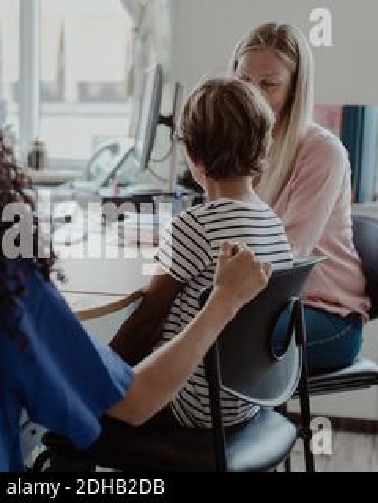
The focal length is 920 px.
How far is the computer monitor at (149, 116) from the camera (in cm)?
277.5
